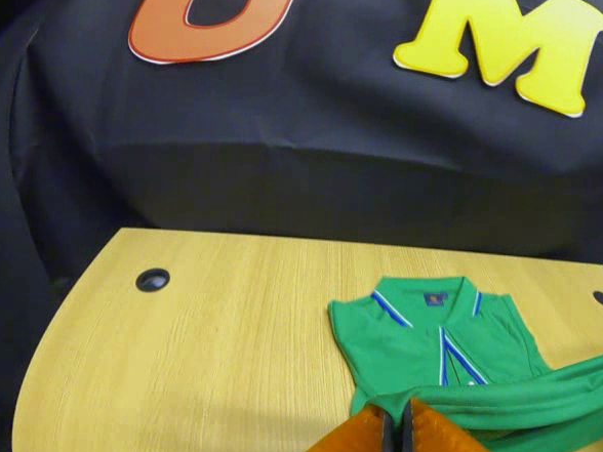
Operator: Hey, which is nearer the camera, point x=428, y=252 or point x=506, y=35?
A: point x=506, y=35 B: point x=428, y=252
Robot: A
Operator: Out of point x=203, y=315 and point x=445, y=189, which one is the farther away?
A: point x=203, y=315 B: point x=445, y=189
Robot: B
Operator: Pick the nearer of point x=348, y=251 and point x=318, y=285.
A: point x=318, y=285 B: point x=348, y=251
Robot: A
